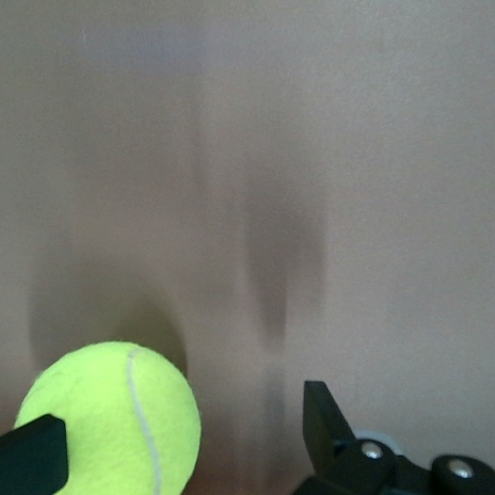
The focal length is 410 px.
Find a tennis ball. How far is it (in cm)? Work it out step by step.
Location: (122, 399)
Endpoints: (17, 418), (198, 418)
Apparent size = 198 − 17 = 181 px
True size ≈ 6.0 cm
Depth = focal length × true size ÷ apparent size = 410 × 6.0 ÷ 181 = 13.6 cm
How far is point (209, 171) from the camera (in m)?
0.157
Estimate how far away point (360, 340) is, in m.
0.163
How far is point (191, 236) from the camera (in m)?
0.161
